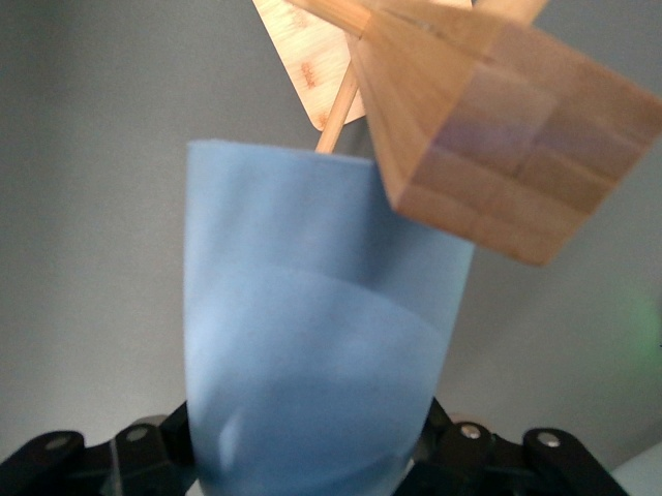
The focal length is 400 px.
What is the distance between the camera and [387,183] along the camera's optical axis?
7.0cm

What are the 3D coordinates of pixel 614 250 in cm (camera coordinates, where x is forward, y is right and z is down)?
(46.6, 33.0, 0.1)

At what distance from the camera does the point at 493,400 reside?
24.92 inches

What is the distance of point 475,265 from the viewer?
1.571 ft

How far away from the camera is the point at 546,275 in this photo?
489 millimetres

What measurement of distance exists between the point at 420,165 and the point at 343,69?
1.038 ft

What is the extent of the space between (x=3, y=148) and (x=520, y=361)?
682mm

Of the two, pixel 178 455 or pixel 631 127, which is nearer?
pixel 631 127

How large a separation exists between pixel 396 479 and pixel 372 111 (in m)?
0.108

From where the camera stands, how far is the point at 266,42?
341 millimetres

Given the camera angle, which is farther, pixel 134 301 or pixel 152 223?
pixel 134 301

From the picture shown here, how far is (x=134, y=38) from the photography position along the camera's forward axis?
0.340m

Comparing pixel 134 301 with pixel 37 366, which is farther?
pixel 37 366

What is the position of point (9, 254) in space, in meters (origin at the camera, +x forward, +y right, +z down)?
(0.471, -0.385, 0.006)

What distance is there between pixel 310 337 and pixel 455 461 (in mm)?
46

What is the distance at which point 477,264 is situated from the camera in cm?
47.9

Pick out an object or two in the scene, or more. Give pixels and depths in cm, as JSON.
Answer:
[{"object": "cup", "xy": [311, 340], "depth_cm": 9.5}, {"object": "rack", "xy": [485, 133], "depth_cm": 5.7}]

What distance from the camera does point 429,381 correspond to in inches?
4.51
